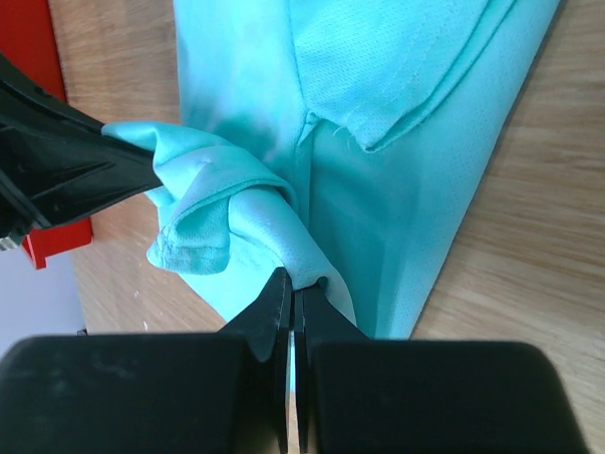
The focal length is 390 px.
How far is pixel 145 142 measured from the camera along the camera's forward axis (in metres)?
0.224

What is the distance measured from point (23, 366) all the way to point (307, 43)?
155 mm

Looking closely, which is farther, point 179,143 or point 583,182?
point 179,143

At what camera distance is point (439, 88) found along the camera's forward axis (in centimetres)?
13.1

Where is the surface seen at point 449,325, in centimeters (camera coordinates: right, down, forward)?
(6.2, 4.2, 16.5)

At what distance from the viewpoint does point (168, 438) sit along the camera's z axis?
0.097 ft

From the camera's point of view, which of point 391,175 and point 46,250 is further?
point 46,250

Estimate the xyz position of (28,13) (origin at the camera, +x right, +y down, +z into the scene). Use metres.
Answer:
(-0.311, -0.243, 0.444)

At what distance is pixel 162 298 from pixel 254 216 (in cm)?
29.9

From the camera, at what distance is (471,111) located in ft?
0.425

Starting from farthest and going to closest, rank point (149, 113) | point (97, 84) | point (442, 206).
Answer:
point (97, 84) → point (149, 113) → point (442, 206)

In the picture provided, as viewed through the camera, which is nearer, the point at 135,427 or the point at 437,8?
the point at 135,427

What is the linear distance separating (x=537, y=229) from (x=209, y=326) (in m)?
0.278

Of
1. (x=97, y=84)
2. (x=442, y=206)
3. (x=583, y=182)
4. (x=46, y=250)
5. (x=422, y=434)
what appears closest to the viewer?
(x=422, y=434)

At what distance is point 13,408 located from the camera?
3.1cm

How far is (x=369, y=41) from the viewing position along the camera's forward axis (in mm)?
142

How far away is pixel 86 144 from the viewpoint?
21.3cm

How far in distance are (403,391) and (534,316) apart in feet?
0.432

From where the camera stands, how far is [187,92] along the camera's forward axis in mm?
249

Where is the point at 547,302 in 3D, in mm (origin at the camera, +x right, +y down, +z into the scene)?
(85, 26, 134)

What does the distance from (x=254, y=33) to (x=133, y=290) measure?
0.383 metres

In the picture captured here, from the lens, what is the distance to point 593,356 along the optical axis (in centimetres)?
12.8

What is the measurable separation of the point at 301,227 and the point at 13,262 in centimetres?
79.1
